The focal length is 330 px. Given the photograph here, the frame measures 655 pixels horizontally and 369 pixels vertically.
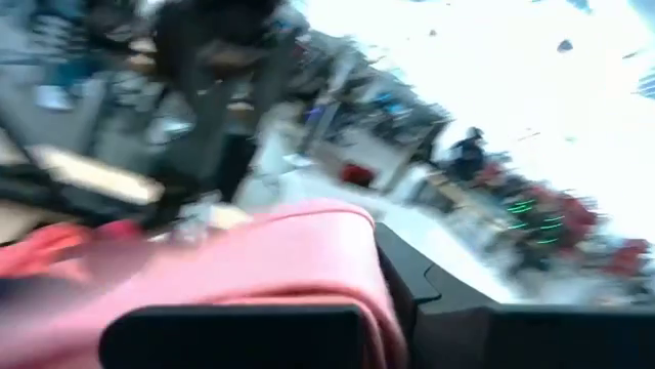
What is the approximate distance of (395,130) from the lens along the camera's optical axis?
3764 millimetres

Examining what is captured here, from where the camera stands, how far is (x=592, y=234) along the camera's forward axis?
11.244 ft

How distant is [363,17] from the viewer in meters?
3.649

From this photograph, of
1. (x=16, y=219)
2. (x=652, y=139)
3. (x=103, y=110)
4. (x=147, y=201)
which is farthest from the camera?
(x=652, y=139)

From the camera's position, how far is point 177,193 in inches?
19.90

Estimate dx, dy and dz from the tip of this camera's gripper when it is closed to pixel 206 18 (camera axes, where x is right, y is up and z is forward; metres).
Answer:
(-0.093, 0.133, 0.119)

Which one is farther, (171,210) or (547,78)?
(547,78)

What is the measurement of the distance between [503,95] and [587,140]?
960 millimetres

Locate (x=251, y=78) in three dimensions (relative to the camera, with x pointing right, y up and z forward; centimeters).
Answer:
(-5.7, 8.0, 25.1)

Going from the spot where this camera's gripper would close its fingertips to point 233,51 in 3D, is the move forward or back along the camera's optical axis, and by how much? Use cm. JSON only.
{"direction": "forward", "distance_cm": 12.9}

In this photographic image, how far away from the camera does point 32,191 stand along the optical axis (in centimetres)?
47.8

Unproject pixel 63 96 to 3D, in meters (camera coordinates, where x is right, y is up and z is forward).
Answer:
(-1.552, 0.515, 1.941)

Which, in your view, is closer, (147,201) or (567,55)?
(147,201)

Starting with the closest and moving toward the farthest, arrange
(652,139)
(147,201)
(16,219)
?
(16,219)
(147,201)
(652,139)

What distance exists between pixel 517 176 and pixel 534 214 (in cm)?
43.9

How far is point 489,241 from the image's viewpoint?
3359 millimetres

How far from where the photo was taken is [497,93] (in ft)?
11.577

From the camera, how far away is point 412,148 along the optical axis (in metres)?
3.751

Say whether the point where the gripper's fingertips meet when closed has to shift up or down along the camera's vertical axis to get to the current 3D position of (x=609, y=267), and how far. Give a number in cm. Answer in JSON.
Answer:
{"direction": "down", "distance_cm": 84.7}

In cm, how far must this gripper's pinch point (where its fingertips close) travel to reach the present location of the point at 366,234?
1.6

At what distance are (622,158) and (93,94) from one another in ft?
15.172

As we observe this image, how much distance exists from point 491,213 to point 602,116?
1446mm

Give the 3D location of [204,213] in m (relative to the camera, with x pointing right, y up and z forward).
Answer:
(-0.216, -0.053, 0.587)

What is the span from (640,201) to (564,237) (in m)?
0.788

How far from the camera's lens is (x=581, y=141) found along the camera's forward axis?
11.124 feet

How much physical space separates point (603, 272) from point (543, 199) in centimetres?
97.4

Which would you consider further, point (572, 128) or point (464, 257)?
point (572, 128)
